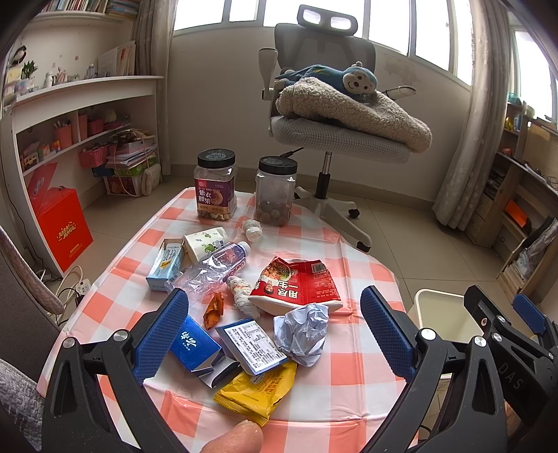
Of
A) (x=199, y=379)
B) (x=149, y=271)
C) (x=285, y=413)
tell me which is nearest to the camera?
(x=285, y=413)

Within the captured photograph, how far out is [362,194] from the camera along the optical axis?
140.7 centimetres

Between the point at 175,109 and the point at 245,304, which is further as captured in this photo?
the point at 175,109

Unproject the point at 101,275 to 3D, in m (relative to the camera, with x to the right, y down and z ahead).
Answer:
(-0.370, 0.096, 0.342)

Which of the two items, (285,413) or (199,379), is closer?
(285,413)

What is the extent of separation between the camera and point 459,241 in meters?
1.090

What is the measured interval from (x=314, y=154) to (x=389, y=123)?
2.682 ft

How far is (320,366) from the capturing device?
267mm

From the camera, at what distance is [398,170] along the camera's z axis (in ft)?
4.186

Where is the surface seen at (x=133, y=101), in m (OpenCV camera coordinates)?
(-0.954, -0.874, 1.020)

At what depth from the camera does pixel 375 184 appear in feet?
4.467

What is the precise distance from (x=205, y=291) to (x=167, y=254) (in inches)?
4.67

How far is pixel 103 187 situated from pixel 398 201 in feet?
7.047

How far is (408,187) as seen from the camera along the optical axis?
1.325 metres

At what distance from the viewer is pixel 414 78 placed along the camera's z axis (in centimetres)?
89.6

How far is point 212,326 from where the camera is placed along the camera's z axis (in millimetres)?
299

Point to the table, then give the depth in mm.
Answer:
[352, 362], 270 mm

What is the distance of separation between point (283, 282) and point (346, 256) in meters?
0.194
